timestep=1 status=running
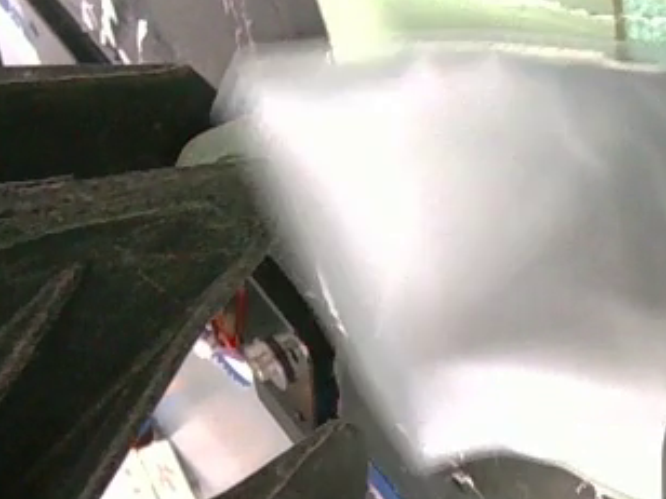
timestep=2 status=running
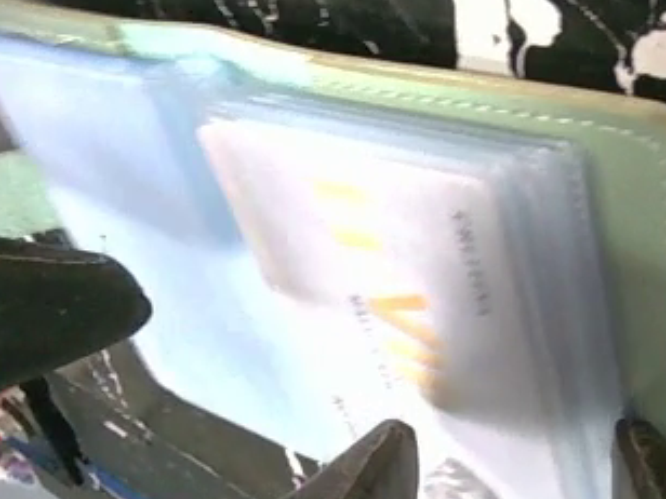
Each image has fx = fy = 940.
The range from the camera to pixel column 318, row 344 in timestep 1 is 11.8 inches.
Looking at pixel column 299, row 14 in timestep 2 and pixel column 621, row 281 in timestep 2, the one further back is pixel column 299, row 14 in timestep 2.
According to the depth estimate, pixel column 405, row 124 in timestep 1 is 5.1 inches from the camera.
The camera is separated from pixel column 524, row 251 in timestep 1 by 5.2 inches.
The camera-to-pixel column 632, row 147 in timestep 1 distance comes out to 4.3 inches.
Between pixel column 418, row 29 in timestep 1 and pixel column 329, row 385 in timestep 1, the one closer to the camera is pixel column 418, row 29 in timestep 1.
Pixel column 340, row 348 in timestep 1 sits 11.5 inches from the camera.
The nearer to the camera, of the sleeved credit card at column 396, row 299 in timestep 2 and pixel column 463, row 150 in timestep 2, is pixel column 463, row 150 in timestep 2.
